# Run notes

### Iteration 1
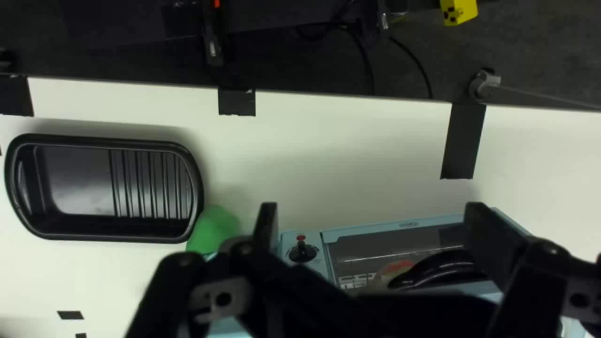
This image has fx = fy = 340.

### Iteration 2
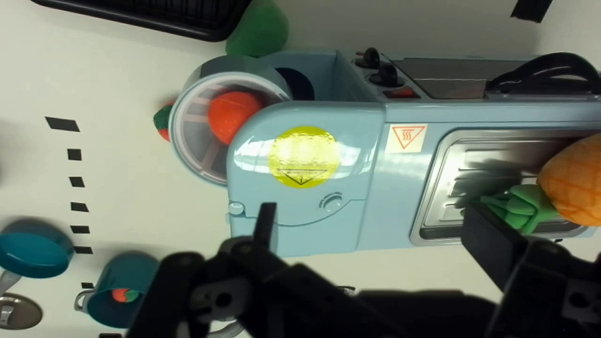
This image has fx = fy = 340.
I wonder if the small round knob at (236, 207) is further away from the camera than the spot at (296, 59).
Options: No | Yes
No
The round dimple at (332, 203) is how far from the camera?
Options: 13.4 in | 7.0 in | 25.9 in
13.4 in
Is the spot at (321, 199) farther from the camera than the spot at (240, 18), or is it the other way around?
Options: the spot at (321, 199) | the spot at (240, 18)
the spot at (240, 18)
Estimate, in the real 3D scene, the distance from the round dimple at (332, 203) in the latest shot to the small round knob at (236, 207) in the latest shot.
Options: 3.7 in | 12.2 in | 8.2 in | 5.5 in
3.7 in
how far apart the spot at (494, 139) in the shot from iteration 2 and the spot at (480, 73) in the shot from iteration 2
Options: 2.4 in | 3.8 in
3.8 in
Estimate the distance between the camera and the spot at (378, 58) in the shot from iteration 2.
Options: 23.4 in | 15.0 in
15.0 in
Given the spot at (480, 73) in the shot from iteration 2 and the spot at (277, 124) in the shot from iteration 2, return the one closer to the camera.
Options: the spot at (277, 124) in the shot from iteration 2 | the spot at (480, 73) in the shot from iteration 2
the spot at (277, 124) in the shot from iteration 2
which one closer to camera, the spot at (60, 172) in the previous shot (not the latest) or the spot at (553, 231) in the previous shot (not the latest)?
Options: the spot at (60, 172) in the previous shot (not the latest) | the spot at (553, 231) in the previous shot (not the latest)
the spot at (60, 172) in the previous shot (not the latest)
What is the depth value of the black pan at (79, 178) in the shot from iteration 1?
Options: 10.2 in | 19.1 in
19.1 in
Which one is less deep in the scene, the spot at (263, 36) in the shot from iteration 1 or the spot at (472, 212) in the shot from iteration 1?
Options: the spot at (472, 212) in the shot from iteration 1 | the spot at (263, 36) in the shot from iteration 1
the spot at (472, 212) in the shot from iteration 1
